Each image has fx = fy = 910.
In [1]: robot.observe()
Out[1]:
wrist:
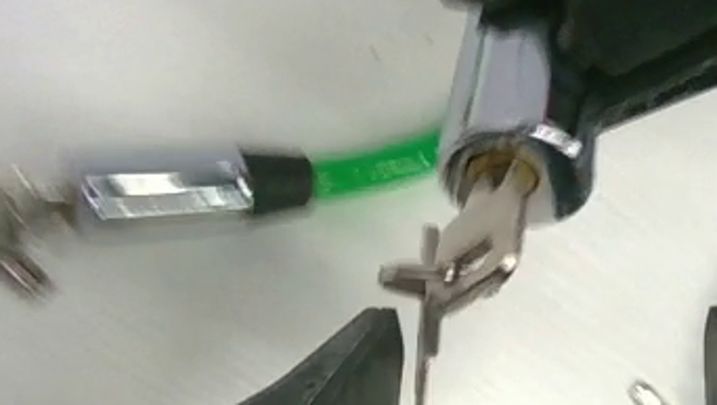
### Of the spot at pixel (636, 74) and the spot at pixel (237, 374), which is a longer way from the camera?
The spot at pixel (237, 374)

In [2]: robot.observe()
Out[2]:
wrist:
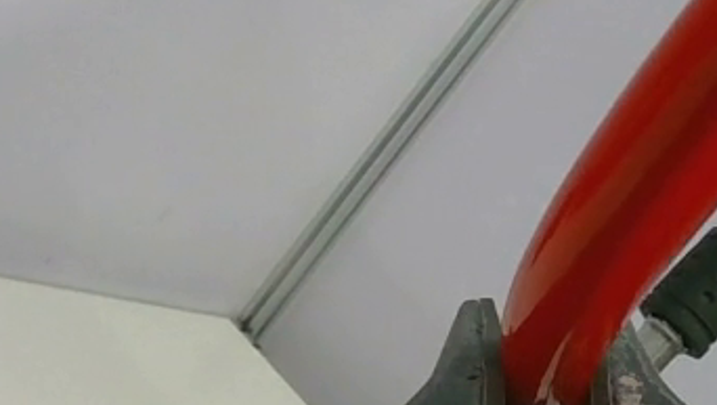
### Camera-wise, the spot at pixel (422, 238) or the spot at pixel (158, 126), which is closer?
The spot at pixel (158, 126)

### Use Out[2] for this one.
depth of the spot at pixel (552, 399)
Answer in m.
0.10 meters

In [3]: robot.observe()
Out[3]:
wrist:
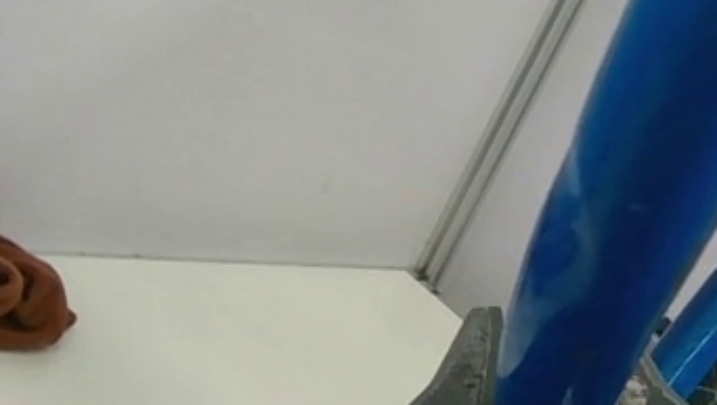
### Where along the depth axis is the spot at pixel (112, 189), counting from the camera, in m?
0.85 meters

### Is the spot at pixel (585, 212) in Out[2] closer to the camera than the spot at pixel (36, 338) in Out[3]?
Yep

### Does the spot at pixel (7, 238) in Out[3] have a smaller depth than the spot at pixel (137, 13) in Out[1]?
Nope

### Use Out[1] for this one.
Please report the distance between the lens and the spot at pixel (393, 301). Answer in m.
0.27 meters

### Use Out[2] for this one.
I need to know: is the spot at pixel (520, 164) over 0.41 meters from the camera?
Yep

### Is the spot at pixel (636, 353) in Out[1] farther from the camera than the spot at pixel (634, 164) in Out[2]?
Yep

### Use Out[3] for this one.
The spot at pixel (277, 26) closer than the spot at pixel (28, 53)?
Nope

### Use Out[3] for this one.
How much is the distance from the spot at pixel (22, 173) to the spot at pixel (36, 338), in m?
0.18 meters

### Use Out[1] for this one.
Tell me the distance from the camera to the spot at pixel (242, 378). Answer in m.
0.25 meters

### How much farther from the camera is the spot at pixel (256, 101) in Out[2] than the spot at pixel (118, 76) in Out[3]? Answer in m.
0.16 meters

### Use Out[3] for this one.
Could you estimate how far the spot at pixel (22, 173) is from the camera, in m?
0.79 meters

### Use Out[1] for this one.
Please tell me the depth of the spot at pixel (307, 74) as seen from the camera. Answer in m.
0.28 meters

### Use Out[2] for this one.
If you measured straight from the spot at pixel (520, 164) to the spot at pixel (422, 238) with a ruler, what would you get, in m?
0.15 meters

